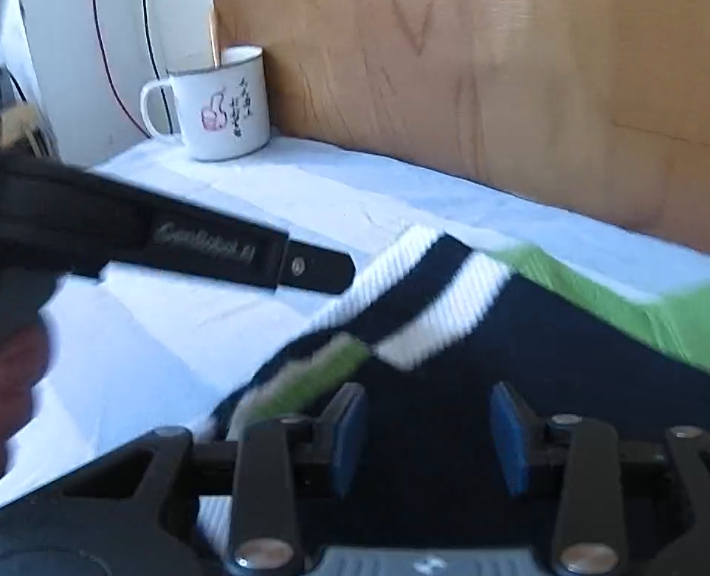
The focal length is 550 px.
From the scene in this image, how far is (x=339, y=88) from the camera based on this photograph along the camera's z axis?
18.83 inches

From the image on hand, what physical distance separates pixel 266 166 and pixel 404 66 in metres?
0.172

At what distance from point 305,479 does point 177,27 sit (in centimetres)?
72.4

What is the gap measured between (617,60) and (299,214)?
0.260 m

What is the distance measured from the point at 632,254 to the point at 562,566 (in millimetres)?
311

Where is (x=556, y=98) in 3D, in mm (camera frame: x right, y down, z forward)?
(129, -124, 326)

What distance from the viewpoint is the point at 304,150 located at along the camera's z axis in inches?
20.85

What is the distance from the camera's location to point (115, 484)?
0.264ft

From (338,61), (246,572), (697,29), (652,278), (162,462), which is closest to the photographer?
(246,572)

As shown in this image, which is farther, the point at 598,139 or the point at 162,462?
the point at 598,139

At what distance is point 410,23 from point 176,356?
288 millimetres

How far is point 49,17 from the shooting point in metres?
0.639

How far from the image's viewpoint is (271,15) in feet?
1.636

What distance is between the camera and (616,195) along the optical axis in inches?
12.96

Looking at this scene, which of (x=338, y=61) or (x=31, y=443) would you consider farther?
(x=338, y=61)

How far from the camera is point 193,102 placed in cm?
51.6

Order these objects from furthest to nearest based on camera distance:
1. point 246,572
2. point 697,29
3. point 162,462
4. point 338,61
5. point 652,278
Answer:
point 338,61 → point 652,278 → point 697,29 → point 162,462 → point 246,572

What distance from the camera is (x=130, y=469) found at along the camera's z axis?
84 mm

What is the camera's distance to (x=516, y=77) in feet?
1.112

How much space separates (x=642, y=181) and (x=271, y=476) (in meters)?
0.317

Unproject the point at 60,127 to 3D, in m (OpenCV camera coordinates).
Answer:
(-0.448, -0.230, 0.713)

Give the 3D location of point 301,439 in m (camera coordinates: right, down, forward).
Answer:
(-0.010, 0.028, 0.099)

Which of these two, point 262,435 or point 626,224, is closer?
point 262,435
